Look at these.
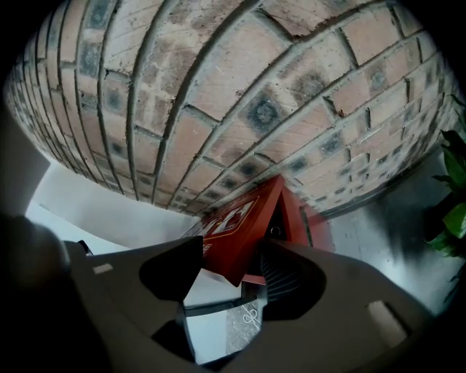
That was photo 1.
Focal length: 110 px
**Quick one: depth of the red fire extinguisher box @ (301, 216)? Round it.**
The camera is 0.22 meters from the red fire extinguisher box @ (301, 216).

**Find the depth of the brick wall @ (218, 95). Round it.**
About 0.10 meters from the camera.

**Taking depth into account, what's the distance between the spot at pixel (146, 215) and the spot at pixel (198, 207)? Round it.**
Around 0.22 meters.

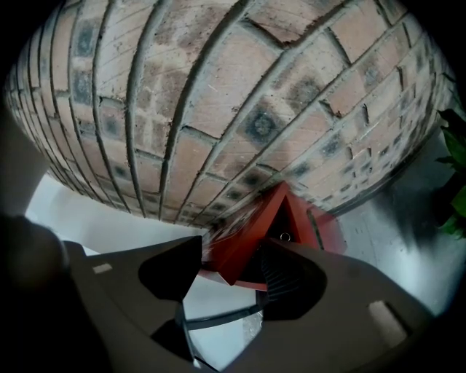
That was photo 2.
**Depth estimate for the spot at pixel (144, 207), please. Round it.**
Somewhere near 0.29 meters.

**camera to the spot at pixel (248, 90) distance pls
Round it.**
Maybe 0.09 meters.

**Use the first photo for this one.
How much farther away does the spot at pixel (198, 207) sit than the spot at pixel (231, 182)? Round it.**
About 0.14 meters further away.

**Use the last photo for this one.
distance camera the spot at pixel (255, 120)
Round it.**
Depth: 0.12 meters.

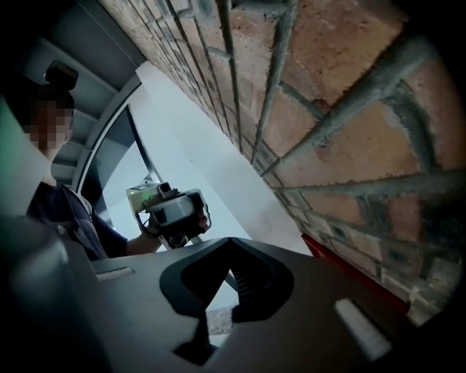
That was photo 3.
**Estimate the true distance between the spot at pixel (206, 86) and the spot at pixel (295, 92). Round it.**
My estimate is 0.23 meters.

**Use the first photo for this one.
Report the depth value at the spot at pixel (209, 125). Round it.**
I'd estimate 0.13 meters.

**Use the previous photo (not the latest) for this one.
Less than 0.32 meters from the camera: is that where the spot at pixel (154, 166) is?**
yes

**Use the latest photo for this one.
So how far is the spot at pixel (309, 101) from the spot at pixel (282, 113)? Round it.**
Roughly 0.04 meters.

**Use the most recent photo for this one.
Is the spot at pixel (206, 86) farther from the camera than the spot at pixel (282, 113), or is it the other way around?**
Farther: the spot at pixel (206, 86)

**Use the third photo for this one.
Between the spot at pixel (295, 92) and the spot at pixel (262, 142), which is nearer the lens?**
Going with the spot at pixel (295, 92).

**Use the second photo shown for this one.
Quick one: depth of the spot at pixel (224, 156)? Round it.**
Somewhere near 0.16 meters.

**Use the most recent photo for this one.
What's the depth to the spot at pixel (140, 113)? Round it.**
The spot at pixel (140, 113) sits about 0.78 meters away.

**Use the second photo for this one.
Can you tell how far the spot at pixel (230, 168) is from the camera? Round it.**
It's 0.18 meters away.

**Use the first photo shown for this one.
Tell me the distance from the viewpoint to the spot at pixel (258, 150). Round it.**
The camera is 0.17 meters from the spot at pixel (258, 150).

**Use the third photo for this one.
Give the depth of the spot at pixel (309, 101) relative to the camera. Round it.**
0.06 meters.

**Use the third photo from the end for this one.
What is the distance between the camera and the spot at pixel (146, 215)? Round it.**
0.36 meters.

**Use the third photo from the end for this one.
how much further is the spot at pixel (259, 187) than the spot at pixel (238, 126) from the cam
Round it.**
I'd say 0.11 meters.

